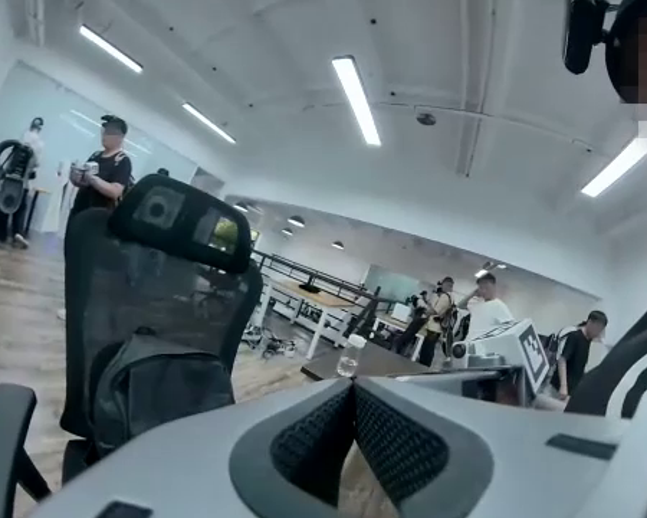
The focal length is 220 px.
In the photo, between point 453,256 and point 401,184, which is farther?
point 453,256

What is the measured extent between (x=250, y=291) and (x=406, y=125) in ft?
11.09

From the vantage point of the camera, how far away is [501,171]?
267.7 centimetres

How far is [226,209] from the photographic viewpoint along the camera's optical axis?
58.3cm

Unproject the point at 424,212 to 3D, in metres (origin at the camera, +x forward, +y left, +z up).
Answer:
(3.267, -1.632, 0.780)

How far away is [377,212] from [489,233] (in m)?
1.87

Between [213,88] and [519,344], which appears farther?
[213,88]

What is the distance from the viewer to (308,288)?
10.486 ft

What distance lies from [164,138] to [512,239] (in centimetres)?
679.2

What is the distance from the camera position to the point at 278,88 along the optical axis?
3.34 m

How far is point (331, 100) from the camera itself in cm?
319.1

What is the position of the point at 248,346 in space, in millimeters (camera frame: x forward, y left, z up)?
(2370, 891, -999)

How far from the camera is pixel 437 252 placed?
4982 millimetres

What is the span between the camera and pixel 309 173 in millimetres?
4190

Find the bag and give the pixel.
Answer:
(158, 389)

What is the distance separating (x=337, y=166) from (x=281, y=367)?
351.2 cm

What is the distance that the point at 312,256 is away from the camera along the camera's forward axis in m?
6.27
